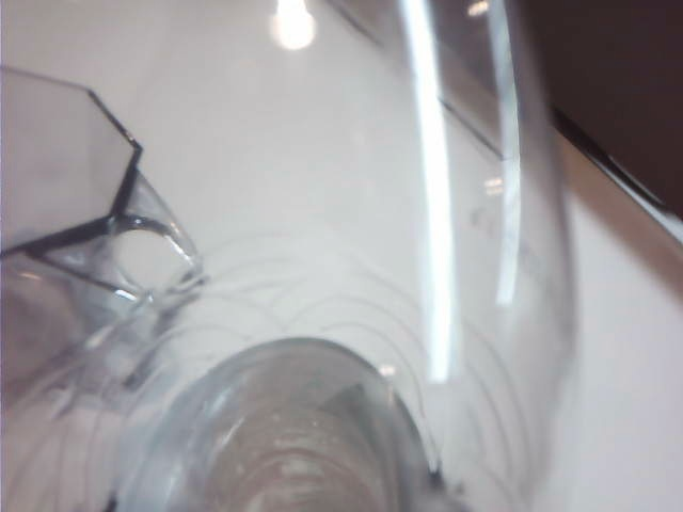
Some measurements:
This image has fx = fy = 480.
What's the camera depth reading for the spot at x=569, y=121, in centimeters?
58.0cm.
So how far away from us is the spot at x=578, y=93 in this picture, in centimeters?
55.4cm.
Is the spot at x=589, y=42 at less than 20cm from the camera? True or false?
False.
